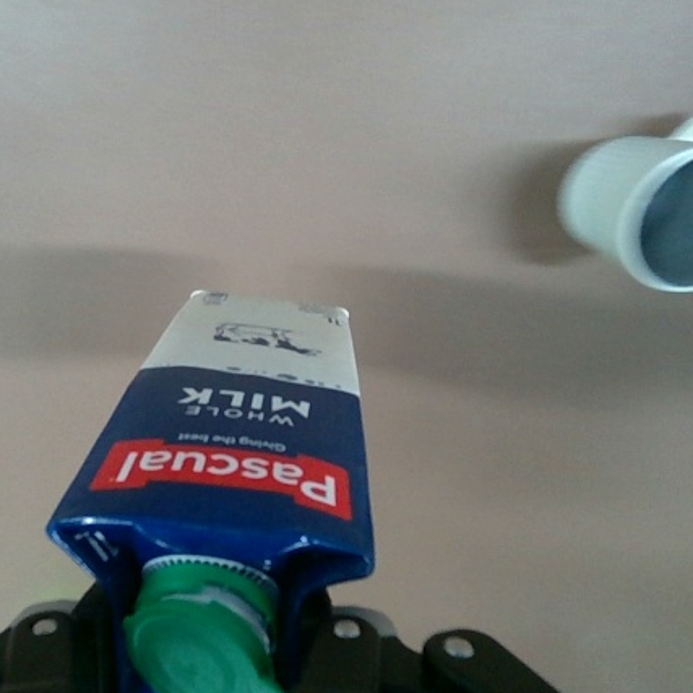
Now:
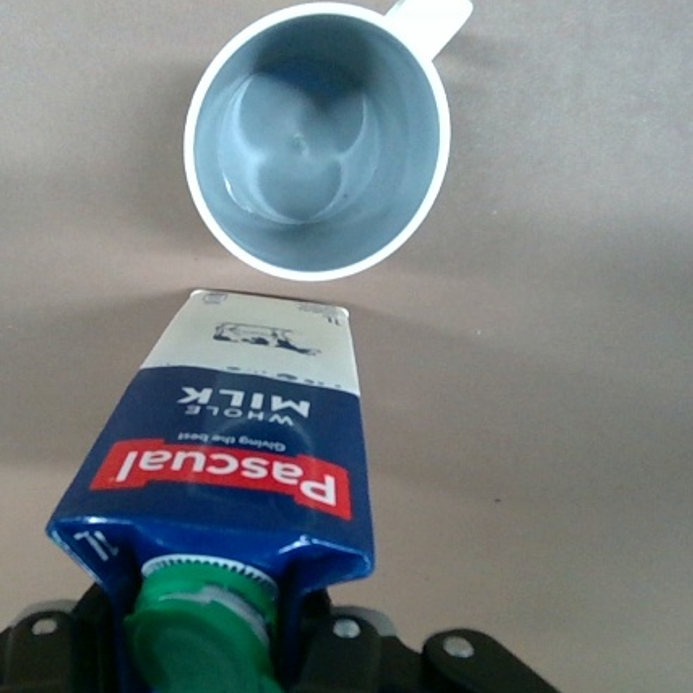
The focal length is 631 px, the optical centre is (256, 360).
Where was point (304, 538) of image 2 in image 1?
moved
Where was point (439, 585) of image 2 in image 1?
[655, 486]
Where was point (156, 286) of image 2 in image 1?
[504, 284]
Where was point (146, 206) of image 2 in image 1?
[508, 233]
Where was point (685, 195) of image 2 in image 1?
out of view
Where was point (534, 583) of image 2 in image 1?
out of view
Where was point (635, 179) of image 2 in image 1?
out of view
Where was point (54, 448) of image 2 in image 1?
[411, 391]
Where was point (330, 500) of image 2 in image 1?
moved
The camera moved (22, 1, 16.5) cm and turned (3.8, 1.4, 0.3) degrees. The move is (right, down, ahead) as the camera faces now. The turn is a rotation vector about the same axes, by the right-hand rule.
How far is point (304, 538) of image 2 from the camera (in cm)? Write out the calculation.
In image 1: it moved, so can't triangulate
Depth ≈ 11.4 cm
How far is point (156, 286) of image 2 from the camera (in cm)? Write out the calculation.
In image 1: (504, 284)
Lens distortion: small
Without the rotation = (504, 284) rotated by (-3.8, -1.4, -0.3) degrees = (485, 325)
Disparity in x = 485 - 156 = 329 px
Pixels from centre = 485 - 256 = 229 px
Depth = (focal length × move right - pixels from centre × move ahead) / disparity = (631 × 22 - 229 × 16.5) / 329 = (13882 - 3778.5) / 329 = 10103.5 / 329 = 30.7 cm
